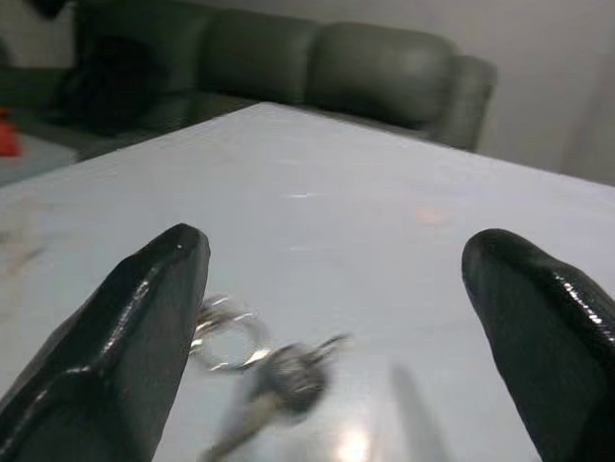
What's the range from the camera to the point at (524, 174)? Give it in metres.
approx. 0.798 m
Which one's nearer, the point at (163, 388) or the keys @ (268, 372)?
the point at (163, 388)
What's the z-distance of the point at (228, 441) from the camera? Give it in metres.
approx. 0.180 m
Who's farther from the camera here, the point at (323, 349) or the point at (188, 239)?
the point at (323, 349)
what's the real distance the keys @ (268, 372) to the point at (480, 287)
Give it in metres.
approx. 0.150 m
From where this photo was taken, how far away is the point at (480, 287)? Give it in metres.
approx. 0.096 m
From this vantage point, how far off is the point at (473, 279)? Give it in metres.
approx. 0.099 m
